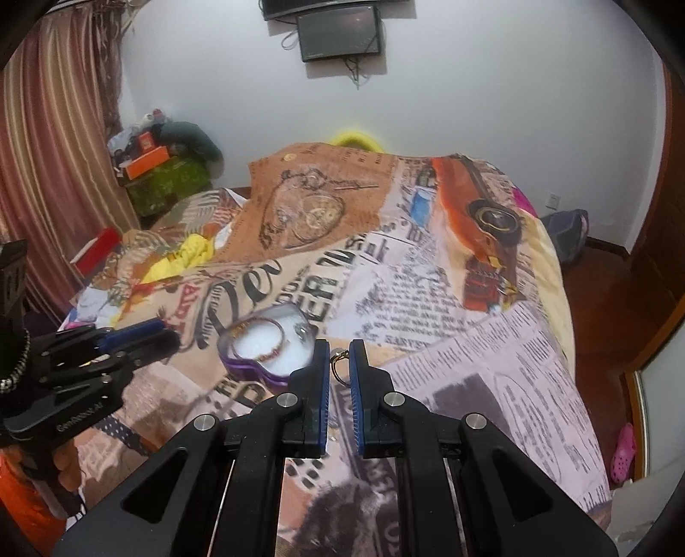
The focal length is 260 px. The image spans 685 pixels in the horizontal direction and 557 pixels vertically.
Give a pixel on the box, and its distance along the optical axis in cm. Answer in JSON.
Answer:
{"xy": [244, 364], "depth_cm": 22.7}

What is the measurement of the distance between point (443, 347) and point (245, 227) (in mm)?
561

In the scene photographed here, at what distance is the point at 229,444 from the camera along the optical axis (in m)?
0.060

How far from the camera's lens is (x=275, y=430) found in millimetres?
65

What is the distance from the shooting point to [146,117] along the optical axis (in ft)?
3.588

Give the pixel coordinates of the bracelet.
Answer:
(281, 339)

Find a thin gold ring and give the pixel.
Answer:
[337, 369]

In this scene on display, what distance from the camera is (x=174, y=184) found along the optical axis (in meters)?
1.306

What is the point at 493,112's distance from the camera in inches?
36.71

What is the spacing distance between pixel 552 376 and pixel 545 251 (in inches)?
16.31

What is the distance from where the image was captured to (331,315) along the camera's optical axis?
0.310m

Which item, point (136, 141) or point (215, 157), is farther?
point (215, 157)

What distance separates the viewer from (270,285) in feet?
1.240

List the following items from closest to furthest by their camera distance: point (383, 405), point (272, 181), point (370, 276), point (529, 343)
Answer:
point (383, 405)
point (529, 343)
point (370, 276)
point (272, 181)

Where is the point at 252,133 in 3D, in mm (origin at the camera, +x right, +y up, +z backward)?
(-487, 897, -1350)

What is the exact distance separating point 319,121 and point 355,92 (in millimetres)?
264

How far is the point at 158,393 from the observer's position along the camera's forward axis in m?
0.225

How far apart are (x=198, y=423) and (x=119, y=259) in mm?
1042

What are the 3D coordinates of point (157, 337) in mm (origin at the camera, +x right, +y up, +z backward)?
(-119, -37, -147)

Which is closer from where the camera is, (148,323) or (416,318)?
(148,323)
